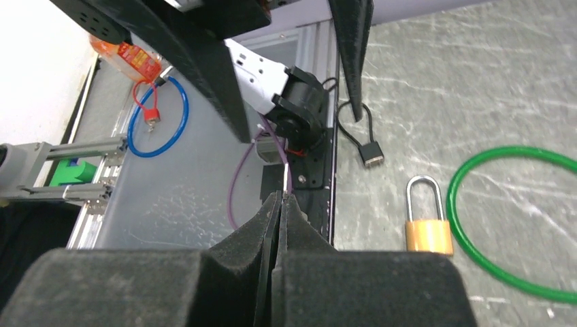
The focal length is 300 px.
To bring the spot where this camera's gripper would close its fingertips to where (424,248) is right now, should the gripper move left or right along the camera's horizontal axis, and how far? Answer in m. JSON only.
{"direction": "right", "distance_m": 0.178}

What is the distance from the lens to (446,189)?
42.7cm

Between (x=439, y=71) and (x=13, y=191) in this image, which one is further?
(x=13, y=191)

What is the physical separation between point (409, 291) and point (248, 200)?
50.9cm

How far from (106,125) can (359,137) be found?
87.28 inches

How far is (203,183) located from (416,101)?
42.1 cm

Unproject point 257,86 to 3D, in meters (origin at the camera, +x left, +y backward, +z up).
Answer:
(0.048, -0.393, 0.100)

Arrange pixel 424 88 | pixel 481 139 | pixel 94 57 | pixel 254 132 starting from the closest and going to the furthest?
pixel 481 139 → pixel 424 88 → pixel 254 132 → pixel 94 57

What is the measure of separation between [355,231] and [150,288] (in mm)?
439

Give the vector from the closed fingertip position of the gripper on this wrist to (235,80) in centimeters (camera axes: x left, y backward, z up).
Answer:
(3.6, -6.3, 7.7)

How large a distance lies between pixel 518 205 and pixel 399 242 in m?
0.16

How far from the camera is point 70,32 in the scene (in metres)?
2.40

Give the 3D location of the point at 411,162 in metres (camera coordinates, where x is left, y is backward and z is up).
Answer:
(-0.184, -0.461, -0.001)

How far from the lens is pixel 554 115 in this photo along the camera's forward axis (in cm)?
41.9

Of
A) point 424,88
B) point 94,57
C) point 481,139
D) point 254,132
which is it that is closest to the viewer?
point 481,139

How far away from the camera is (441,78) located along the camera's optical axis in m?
0.50

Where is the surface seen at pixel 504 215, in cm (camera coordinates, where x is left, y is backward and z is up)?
(-28.0, -38.9, -7.1)

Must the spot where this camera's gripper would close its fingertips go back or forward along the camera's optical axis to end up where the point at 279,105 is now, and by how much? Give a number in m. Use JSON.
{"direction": "forward", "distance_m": 0.253}

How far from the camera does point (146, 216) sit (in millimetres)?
597

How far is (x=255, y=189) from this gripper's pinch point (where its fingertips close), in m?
0.39

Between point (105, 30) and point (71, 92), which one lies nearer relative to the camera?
point (105, 30)

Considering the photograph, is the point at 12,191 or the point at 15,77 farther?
the point at 15,77

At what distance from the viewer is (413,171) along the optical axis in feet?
1.49

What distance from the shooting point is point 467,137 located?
0.45 meters

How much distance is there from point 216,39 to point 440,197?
370 mm

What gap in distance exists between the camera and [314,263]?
0.106 ft

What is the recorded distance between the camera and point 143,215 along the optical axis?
23.67 inches
